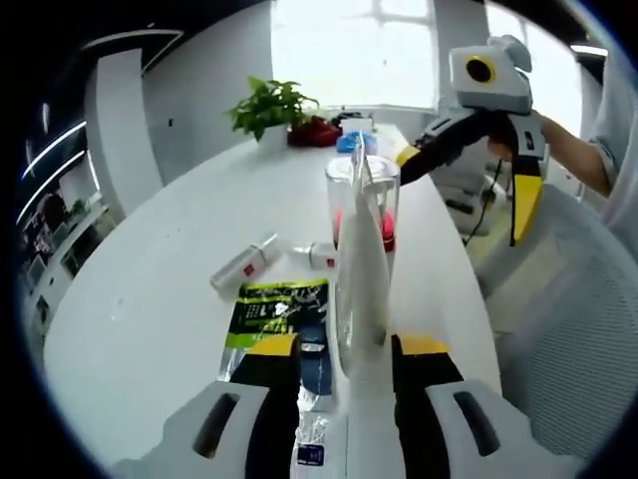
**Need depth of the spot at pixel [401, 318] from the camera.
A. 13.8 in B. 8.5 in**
B

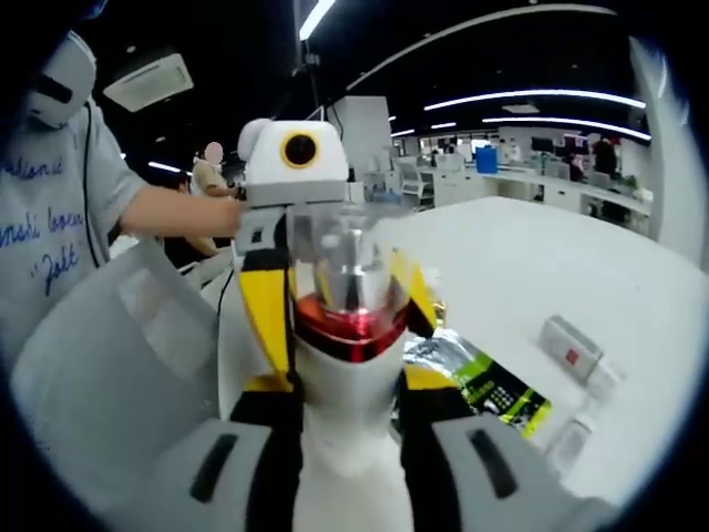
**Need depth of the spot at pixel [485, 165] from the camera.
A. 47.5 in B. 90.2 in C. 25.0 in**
B

